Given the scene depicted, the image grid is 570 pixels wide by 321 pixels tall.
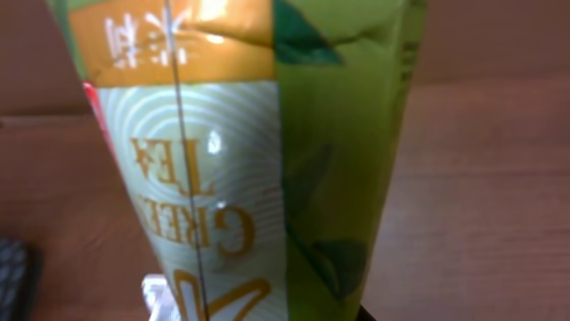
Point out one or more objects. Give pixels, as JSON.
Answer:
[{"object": "green tea packet", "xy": [249, 152]}]

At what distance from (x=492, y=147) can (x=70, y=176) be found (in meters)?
0.783

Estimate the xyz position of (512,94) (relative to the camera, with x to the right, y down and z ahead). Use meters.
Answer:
(0.374, -0.105, 0.464)

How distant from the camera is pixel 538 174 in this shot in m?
0.417

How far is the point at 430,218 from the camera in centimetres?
42.7

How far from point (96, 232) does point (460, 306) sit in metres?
0.609

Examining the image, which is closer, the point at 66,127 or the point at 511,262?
the point at 511,262

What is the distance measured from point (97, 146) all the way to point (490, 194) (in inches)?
28.60

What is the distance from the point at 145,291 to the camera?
0.421m

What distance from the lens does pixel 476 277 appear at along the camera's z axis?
1.278ft

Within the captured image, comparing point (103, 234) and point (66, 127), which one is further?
point (66, 127)

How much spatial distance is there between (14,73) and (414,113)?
72.4 cm

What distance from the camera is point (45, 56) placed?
482 millimetres

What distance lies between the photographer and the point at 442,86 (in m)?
0.494

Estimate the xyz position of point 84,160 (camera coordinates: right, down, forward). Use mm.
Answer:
(-417, 2, 603)

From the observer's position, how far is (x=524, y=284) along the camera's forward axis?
37.7 cm

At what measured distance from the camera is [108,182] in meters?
0.571

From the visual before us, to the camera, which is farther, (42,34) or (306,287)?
(42,34)
